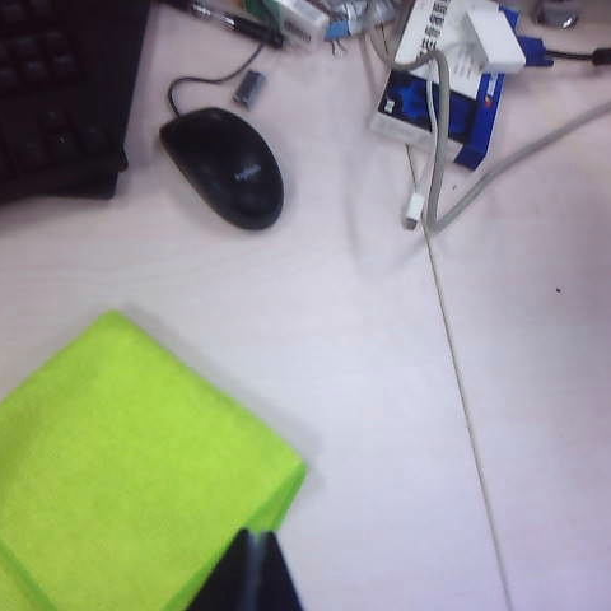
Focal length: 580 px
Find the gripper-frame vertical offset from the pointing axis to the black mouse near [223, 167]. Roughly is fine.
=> 0.03 metres down.
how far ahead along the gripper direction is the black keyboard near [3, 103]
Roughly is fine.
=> Approximately 0.32 metres.
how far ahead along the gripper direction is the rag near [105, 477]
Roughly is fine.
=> Approximately 0.17 metres.
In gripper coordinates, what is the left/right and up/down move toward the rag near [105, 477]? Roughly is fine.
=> 0.11 metres left, 0.16 metres down.
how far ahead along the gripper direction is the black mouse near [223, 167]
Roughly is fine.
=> Approximately 0.33 metres.
